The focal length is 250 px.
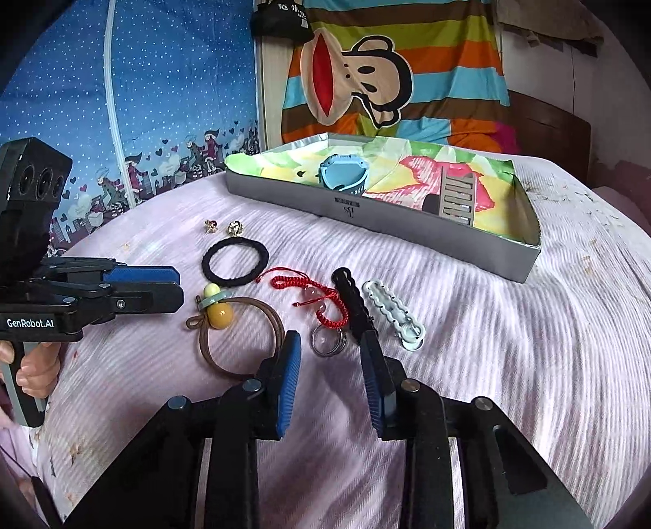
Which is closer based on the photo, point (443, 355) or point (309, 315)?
point (443, 355)

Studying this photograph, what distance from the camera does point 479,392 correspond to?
3.64 inches

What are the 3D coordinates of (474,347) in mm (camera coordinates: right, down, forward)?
(78, 38, 111)

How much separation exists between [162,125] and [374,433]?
40.44 inches

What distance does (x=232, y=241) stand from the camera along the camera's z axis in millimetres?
201

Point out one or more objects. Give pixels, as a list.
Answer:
- ring [328, 344]

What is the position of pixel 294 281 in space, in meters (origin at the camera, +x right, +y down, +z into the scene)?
(-0.022, 0.005, 0.168)

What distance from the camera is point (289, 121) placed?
124.9 centimetres

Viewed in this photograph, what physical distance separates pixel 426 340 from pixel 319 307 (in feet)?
0.221

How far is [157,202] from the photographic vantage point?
0.249m

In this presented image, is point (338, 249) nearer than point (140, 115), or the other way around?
point (338, 249)

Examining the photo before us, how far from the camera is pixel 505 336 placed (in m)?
0.110

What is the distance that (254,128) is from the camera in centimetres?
106.4

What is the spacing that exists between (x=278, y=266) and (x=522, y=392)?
0.174m

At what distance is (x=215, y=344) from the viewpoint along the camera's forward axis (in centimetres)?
13.5

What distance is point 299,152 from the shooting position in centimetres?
38.3

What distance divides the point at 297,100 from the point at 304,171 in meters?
1.207

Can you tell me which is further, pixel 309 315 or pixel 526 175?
pixel 526 175
